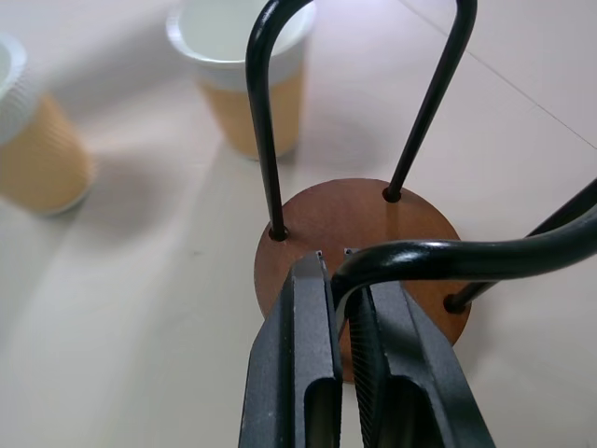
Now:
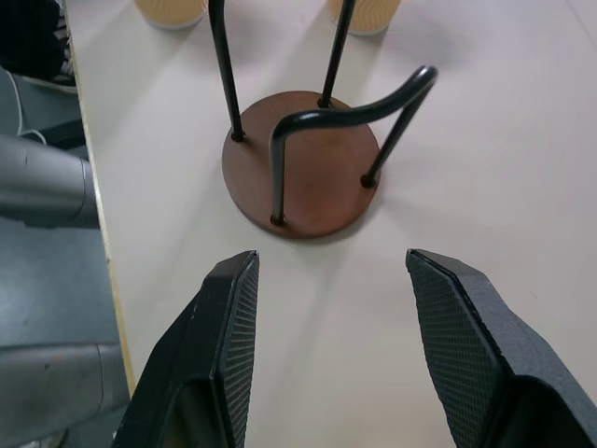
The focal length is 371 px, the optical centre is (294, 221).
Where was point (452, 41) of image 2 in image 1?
[373, 134]
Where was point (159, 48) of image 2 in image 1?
[45, 238]
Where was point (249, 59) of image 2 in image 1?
[152, 222]
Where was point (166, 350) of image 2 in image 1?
on the gripper
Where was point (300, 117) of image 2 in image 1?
moved
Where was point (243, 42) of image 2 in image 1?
[141, 204]
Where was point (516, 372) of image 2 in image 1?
on the gripper
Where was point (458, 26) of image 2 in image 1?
[374, 117]
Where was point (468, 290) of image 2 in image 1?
on the gripper
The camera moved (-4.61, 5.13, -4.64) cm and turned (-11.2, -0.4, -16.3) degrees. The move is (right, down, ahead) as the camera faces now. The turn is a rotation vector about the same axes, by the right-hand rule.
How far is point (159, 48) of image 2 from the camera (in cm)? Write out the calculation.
Same point in image 1: (45, 238)
Lens distortion: small
Without the rotation = (45, 238) rotated by (11.2, 0.4, 16.3) degrees = (57, 94)
Parallax in x = 57 - 159 = -102 px
Pixels from centre = 57 - 294 = -237 px
Depth = (focal length · move right - pixels from centre · move ahead) / parallax = (371 · (-4.61) - (-237) · (-4.64)) / (-102) = (-1710.31 - 1099.68) / (-102) = -2809.99 / (-102) = 27.5 cm
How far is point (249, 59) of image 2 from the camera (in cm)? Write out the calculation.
Same point in image 1: (152, 222)
Lens distortion: small
Without the rotation = (152, 222) rotated by (11.2, 0.4, 16.3) degrees = (167, 109)
Parallax in x = 167 - 249 = -82 px
Pixels from centre = 167 - 294 = -127 px
Depth = (focal length · move right - pixels from centre · move ahead) / parallax = (371 · (-4.61) - (-127) · (-4.64)) / (-82) = (-1710.31 - 589.28) / (-82) = -2299.59 / (-82) = 28.0 cm
